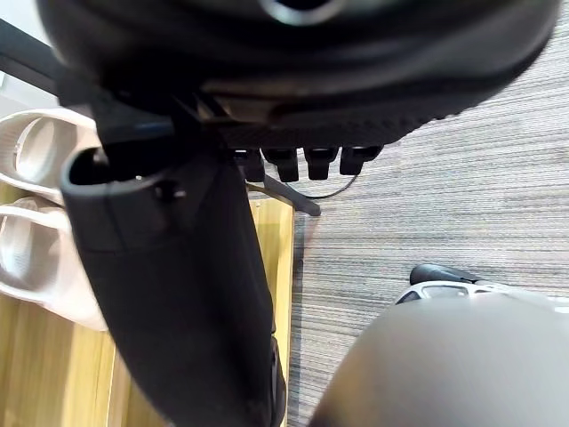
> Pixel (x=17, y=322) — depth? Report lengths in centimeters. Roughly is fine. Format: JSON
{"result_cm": 31}
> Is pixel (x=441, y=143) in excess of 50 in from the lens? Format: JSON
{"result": false}
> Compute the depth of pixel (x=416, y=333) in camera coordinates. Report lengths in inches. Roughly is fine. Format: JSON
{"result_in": 4}
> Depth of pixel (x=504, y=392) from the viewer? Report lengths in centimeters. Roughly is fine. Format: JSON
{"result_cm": 7}
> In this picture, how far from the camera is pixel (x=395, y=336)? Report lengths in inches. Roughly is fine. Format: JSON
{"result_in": 4}
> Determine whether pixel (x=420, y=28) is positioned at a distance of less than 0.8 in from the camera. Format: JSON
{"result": false}
